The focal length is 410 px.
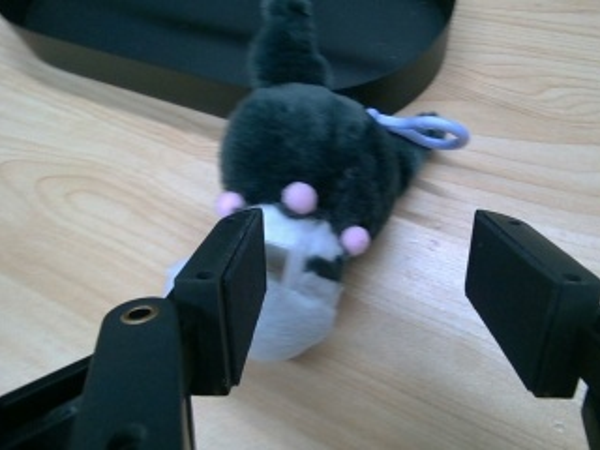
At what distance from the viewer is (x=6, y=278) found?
0.196 m

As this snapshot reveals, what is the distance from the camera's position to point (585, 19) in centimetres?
22.3

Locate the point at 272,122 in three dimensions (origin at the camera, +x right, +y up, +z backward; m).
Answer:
(-0.009, 0.035, -0.141)

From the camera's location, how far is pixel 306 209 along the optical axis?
5.28 inches

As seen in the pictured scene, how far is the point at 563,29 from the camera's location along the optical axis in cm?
22.2

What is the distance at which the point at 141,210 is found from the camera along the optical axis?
0.203m

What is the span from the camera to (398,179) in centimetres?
16.2

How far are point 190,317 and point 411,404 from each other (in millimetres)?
104

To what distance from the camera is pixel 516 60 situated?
8.47 inches

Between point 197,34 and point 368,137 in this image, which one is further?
point 197,34

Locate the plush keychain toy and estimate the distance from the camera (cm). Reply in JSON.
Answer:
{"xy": [312, 188], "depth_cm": 13.7}

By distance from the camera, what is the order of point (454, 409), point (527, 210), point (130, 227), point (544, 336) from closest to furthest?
point (544, 336) → point (454, 409) → point (527, 210) → point (130, 227)

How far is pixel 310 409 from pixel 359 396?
0.018 metres

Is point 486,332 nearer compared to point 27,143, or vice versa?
point 486,332

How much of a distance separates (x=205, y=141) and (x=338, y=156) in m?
0.103

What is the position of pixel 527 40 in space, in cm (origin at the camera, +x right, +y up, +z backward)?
(13.0, 10.5, -22.1)

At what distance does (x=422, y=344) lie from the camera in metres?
0.153

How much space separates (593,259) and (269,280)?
135 mm
